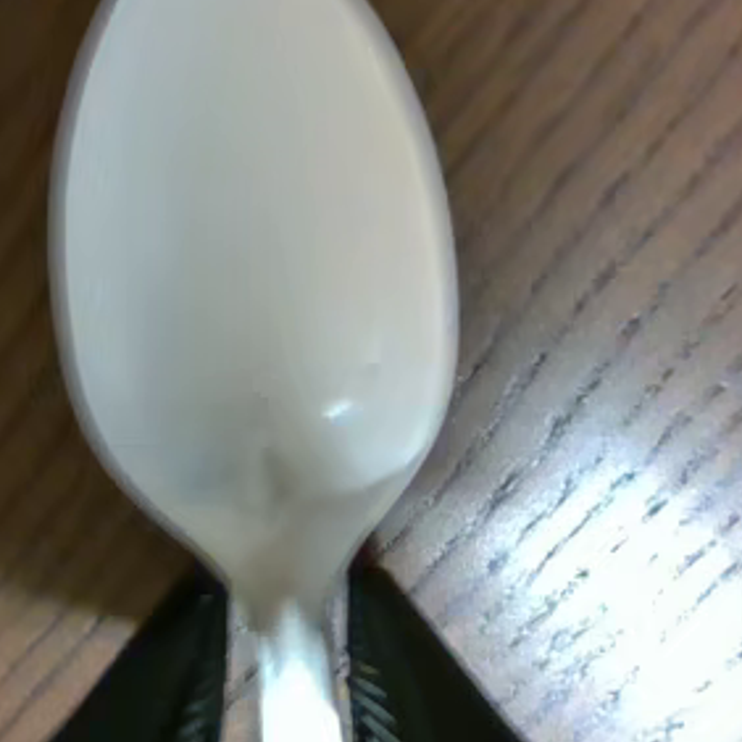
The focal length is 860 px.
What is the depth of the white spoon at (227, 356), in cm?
8.4
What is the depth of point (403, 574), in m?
0.094
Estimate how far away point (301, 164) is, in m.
0.078
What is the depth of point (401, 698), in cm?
6.4
